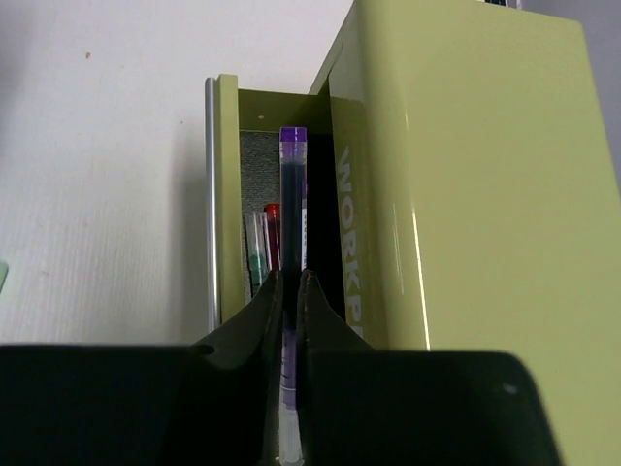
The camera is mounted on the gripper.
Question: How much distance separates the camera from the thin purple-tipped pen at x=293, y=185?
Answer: 5.2 in

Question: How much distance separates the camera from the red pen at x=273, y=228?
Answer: 10.3 in

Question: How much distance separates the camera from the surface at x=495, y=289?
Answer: 6.6 in

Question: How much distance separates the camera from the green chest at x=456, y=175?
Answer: 6.9 in

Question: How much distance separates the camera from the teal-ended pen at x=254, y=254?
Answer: 10.2 in

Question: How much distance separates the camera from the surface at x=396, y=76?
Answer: 7.0 in

